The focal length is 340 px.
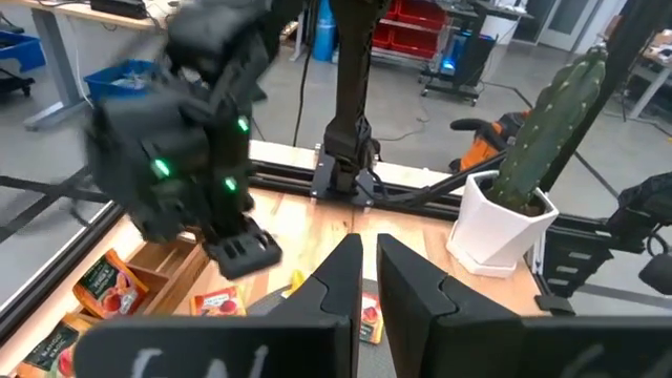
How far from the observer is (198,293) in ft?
1.552

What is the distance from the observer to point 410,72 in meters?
4.531

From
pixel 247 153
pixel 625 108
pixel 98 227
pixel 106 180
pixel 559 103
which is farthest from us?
pixel 625 108

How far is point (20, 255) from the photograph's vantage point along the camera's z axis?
1430 mm

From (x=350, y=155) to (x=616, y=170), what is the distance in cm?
354.2

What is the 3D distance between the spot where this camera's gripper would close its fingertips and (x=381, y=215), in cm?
57.4

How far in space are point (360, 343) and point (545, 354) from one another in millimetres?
454

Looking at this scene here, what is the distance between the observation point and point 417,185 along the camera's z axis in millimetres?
777

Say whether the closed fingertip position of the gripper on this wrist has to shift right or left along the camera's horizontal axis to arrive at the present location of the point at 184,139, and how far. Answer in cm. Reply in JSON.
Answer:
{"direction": "left", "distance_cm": 12.5}

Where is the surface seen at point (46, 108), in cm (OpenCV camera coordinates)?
(-210.0, -60.1, 241.7)

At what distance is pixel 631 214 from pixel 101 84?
3038mm

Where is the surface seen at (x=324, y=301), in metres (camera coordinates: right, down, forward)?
(-0.003, 0.021, 0.064)

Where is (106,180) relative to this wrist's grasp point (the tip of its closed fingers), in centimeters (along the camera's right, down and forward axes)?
(-18.2, -2.8, 14.0)

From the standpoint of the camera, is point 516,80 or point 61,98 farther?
point 516,80

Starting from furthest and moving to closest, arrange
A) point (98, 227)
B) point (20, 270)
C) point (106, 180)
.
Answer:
point (20, 270)
point (98, 227)
point (106, 180)

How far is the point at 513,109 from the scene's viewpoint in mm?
4017

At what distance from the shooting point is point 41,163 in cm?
194.5

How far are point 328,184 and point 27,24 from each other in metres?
3.431

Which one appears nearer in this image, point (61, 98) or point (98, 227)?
point (98, 227)

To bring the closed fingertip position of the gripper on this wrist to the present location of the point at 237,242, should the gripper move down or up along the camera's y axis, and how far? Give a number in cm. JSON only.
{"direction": "down", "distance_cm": 2.7}

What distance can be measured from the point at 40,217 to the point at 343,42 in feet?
6.106

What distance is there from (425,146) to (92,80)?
262.1cm

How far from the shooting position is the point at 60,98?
246.8cm

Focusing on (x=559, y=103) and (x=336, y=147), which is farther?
(x=336, y=147)

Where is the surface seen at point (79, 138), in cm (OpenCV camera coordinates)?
(-169.7, -35.4, 219.8)

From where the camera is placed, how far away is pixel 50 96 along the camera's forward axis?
8.379 ft

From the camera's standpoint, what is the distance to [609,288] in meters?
1.796
